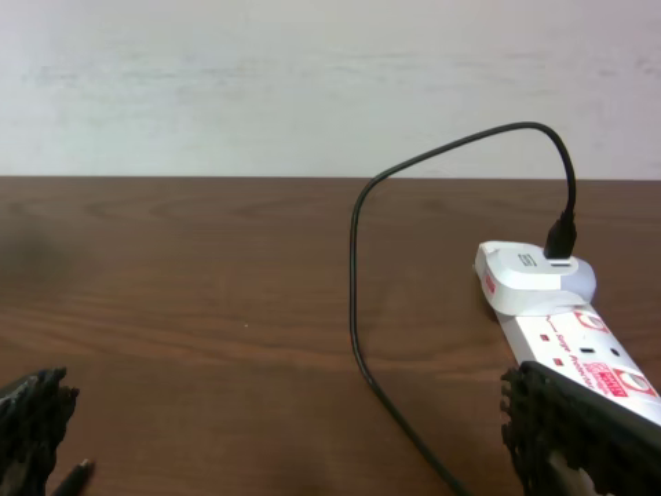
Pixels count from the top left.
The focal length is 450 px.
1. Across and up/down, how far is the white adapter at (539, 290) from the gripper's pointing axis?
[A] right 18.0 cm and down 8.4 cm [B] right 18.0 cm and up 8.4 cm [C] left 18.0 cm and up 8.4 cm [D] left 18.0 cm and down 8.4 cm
A
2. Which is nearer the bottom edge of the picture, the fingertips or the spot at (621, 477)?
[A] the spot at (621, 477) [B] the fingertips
A
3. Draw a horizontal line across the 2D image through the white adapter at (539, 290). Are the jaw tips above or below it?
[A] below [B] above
A
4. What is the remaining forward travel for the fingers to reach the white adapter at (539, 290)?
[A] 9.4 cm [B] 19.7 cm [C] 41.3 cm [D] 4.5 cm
B
